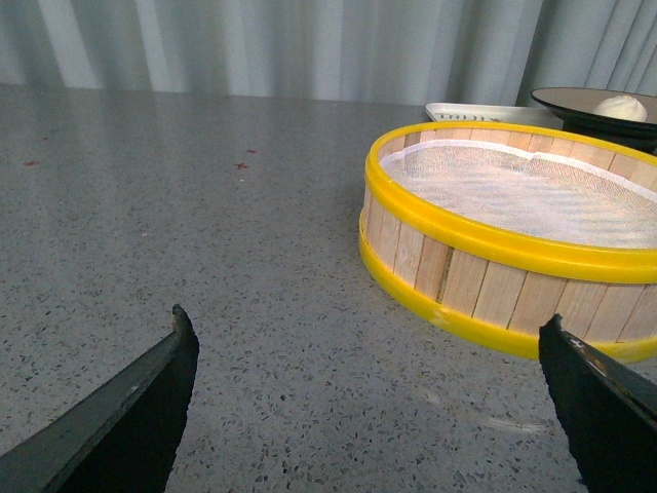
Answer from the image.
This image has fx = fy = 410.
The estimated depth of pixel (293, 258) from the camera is 11.2in.
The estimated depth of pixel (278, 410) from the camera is 7.1in.
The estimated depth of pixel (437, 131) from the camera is 13.9in.
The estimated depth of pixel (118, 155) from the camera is 17.4in.
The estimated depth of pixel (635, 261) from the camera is 7.0in.
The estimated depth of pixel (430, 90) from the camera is 27.9in.
